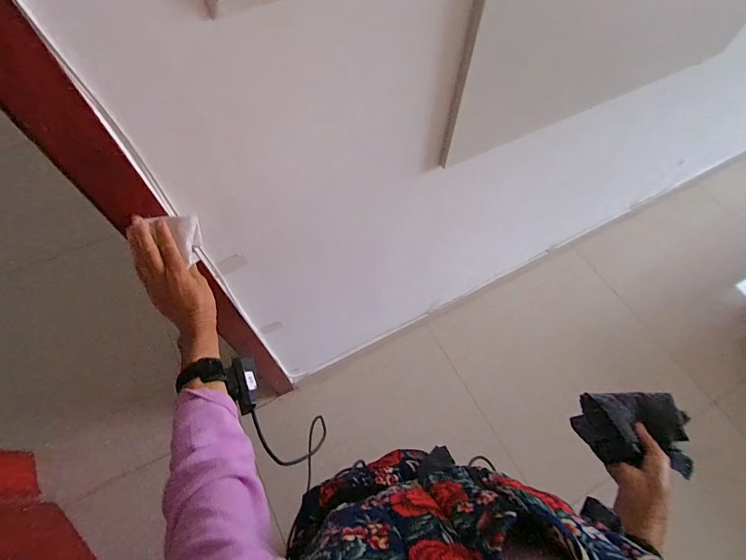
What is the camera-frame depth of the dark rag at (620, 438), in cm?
58.3
